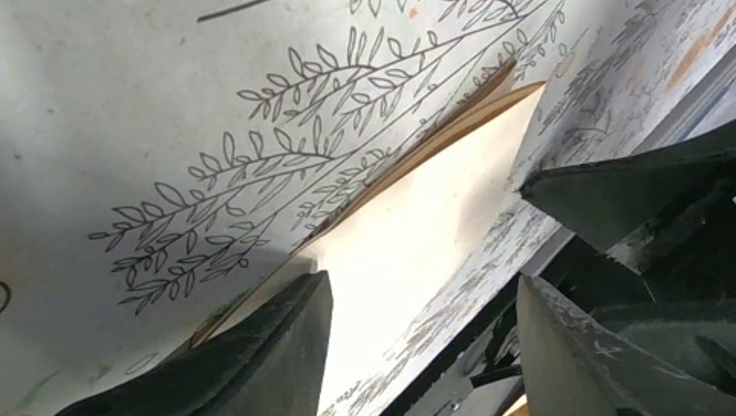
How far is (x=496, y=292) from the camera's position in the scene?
340 mm

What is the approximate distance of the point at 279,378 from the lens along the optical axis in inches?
4.00

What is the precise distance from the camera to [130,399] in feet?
0.26

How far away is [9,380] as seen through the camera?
0.10 m

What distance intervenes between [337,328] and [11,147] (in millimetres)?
121

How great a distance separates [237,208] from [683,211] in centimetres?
20.5

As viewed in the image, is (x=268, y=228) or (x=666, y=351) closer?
(x=268, y=228)

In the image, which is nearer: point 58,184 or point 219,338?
point 58,184

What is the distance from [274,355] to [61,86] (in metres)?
0.05

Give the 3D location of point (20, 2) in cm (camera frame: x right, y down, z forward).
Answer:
(-3.2, -1.9, 6.4)

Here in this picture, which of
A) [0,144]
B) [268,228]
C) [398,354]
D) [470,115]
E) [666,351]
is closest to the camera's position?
[0,144]

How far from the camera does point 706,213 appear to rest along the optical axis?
25.5 centimetres

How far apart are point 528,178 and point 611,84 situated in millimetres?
55

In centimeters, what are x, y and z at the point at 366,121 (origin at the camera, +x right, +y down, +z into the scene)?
(0.0, -1.7, 12.7)

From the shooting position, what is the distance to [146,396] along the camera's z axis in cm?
8.0

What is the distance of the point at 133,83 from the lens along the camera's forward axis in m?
0.08

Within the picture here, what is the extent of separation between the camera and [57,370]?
10.3 cm

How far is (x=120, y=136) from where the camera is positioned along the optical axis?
8.4 centimetres

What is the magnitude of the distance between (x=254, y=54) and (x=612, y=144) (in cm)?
28.9

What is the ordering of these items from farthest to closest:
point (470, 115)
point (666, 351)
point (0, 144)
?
point (666, 351) → point (470, 115) → point (0, 144)

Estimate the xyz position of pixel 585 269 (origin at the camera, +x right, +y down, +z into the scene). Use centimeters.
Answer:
(14.4, 4.1, 42.4)

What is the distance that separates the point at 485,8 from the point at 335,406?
0.15 m

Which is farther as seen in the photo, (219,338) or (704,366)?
(704,366)
